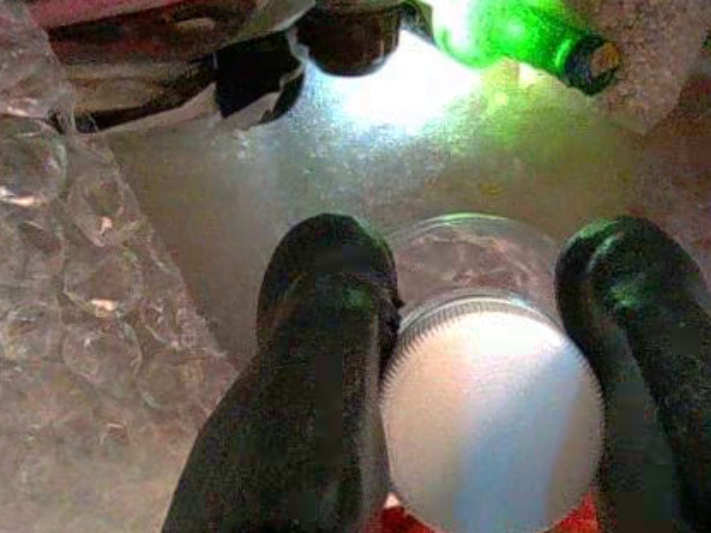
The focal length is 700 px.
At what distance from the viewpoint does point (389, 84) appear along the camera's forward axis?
396 millimetres

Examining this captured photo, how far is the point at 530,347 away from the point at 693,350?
0.02 meters

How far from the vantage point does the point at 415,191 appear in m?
0.32

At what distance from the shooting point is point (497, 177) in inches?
12.64

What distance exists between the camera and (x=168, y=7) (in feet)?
1.10

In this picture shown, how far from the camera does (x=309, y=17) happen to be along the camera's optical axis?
0.37 metres

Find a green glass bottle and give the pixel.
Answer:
[511, 12]

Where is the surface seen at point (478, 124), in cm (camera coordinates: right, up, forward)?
(6.5, 7.4, 35.7)

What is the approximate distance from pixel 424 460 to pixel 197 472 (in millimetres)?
26

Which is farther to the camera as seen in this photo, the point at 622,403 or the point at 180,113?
the point at 180,113

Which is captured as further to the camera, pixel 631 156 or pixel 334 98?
pixel 334 98

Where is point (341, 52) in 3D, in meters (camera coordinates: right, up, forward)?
(-0.007, 0.122, 0.395)

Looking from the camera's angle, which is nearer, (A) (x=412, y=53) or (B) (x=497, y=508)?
(B) (x=497, y=508)

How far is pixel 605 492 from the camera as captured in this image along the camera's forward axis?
7.9cm

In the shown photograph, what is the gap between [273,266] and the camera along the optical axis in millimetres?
93

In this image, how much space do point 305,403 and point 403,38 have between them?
406mm

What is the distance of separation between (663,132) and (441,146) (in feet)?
0.38

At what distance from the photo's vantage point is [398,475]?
0.08m

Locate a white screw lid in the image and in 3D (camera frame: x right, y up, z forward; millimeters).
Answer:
(490,424), at (15, -18, 77)
